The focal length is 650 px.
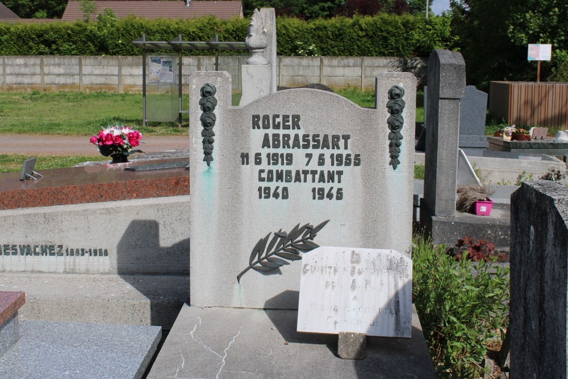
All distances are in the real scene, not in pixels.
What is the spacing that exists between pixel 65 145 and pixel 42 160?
265 centimetres

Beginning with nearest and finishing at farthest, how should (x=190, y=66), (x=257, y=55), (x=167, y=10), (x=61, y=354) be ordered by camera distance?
(x=61, y=354)
(x=257, y=55)
(x=190, y=66)
(x=167, y=10)

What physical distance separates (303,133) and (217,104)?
0.59 metres

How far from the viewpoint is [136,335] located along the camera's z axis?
4.09 m

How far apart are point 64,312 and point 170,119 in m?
14.3

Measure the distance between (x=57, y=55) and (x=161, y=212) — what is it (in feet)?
86.4

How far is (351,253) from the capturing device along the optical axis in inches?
154

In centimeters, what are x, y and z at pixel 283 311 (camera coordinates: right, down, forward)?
(0, 82, 436)

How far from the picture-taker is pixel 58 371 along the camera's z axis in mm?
3584

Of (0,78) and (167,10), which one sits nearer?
(0,78)

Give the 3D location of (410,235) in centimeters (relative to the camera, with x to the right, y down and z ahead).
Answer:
(84, 31, 431)

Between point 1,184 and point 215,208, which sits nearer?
point 215,208

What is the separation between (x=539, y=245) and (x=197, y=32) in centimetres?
2923

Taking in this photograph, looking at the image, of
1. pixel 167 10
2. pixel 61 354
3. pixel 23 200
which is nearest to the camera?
pixel 61 354

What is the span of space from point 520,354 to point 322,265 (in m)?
1.32

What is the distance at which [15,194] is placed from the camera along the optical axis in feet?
18.3

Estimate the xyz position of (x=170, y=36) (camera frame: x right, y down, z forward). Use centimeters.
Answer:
(-535, -724, 3055)

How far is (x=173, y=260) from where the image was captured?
5.71 m

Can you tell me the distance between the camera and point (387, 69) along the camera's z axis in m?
28.4

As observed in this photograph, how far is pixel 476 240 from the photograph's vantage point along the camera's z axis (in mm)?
6477

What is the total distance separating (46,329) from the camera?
13.8 ft

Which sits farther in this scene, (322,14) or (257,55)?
(322,14)

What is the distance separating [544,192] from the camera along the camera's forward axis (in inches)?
99.2
